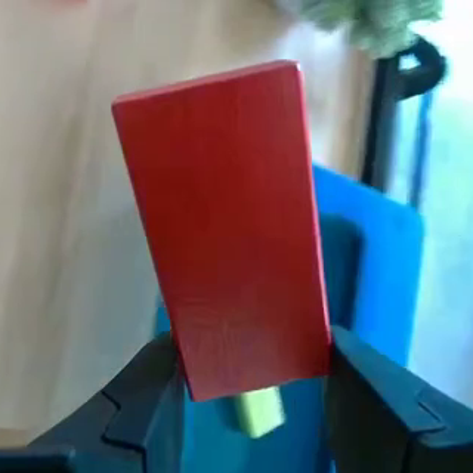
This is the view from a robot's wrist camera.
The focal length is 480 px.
Input: the red bar how wide
Output: about 31 mm
Input: Determine the length of the red bar.
Output: about 61 mm
Input: Could you estimate how far the red bar is from the camera?
Output: about 87 mm
